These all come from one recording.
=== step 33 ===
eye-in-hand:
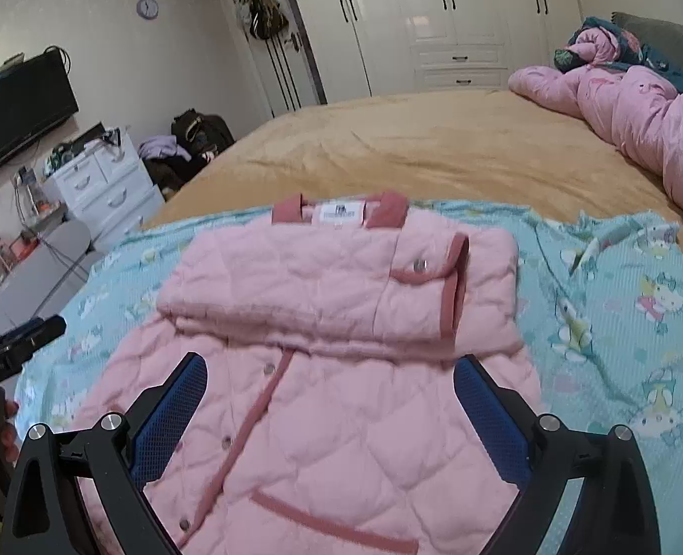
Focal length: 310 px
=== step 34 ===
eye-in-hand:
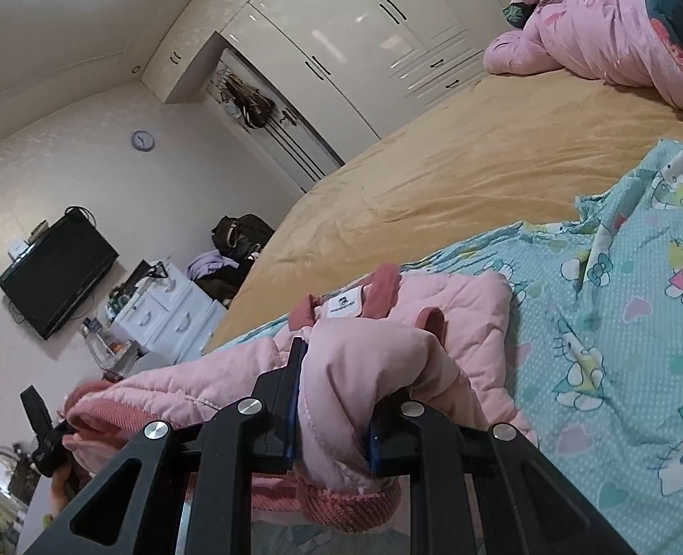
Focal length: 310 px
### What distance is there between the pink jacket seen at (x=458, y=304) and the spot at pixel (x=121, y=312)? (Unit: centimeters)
About 167.2 cm

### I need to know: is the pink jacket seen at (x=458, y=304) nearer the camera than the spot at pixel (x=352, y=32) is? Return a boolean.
True

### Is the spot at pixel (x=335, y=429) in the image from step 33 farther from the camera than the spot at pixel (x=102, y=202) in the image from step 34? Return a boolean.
False

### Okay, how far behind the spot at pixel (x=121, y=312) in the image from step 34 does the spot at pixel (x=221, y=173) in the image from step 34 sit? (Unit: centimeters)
About 142.3 cm

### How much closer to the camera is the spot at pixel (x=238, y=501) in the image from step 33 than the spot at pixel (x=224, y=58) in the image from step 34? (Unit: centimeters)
212.6 cm

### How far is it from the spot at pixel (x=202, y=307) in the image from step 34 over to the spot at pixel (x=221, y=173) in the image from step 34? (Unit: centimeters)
About 162.5 cm

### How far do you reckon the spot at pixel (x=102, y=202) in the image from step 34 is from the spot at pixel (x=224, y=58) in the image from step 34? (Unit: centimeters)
About 185.0 cm

